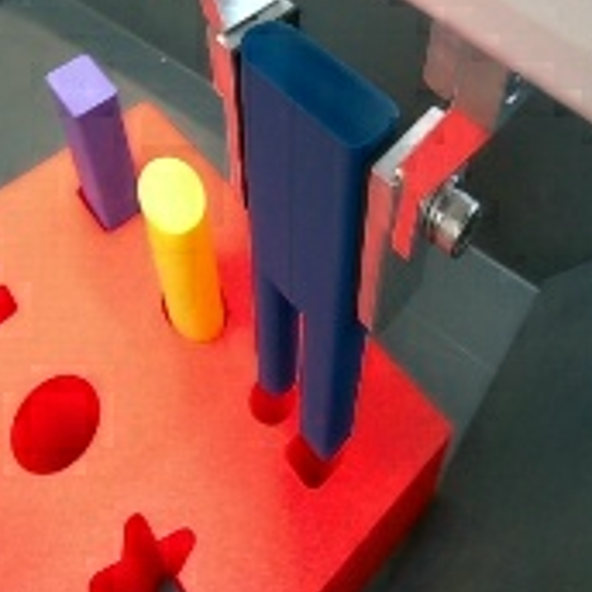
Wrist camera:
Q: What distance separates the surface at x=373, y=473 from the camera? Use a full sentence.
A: In this image, the depth of the surface at x=373, y=473 is roughly 20.0 cm.
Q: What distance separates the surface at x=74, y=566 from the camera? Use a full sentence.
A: In this image, the depth of the surface at x=74, y=566 is roughly 18.4 cm.
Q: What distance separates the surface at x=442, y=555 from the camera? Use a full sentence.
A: In this image, the depth of the surface at x=442, y=555 is roughly 21.0 cm.
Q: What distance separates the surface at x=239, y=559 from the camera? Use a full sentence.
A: In this image, the depth of the surface at x=239, y=559 is roughly 18.4 cm.
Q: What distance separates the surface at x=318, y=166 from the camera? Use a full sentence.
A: In this image, the depth of the surface at x=318, y=166 is roughly 11.7 cm.
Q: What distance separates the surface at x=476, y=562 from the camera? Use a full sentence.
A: In this image, the depth of the surface at x=476, y=562 is roughly 19.4 cm.
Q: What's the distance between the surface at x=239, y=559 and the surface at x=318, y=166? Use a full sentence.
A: The vector from the surface at x=239, y=559 to the surface at x=318, y=166 has a length of 11.5 cm.
